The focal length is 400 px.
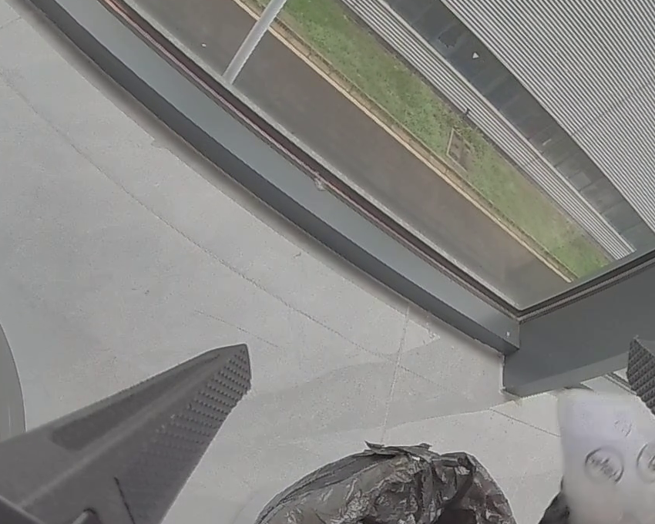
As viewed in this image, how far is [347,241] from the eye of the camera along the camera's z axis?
650 mm

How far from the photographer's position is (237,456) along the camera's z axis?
489 mm

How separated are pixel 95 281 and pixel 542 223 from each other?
0.649 m

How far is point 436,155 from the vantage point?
564 millimetres

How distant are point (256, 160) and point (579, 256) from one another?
1.903 feet

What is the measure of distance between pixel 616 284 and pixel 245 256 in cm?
63.6

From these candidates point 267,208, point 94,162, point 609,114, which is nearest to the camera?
point 609,114

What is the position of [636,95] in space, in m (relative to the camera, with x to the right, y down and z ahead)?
(0.392, -0.197, 0.379)

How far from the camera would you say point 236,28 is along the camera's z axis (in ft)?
1.659

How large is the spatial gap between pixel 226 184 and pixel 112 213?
0.562ft

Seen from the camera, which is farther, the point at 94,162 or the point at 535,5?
the point at 94,162

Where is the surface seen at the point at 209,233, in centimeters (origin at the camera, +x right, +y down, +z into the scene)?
(-16.5, -3.6, 57.3)

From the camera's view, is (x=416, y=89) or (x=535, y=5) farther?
(x=416, y=89)

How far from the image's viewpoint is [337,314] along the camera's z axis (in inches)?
25.10

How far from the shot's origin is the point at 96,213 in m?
0.494

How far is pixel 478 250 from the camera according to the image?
2.300 feet

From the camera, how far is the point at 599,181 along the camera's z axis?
1.649 ft

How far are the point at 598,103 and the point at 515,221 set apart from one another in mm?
252

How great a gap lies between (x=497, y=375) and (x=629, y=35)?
66.3 cm

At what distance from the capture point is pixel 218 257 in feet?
1.866

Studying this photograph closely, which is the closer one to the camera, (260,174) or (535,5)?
(535,5)

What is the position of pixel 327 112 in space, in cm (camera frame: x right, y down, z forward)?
(-0.5, -21.8, 56.8)

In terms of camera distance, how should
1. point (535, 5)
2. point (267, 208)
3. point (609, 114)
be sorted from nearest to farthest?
point (535, 5) < point (609, 114) < point (267, 208)
